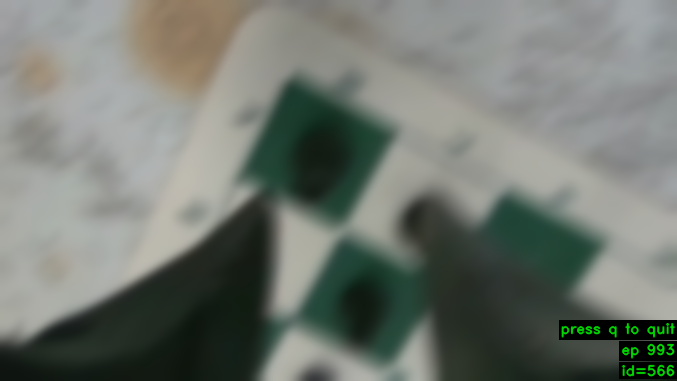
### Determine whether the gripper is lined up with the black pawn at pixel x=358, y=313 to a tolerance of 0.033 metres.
No.

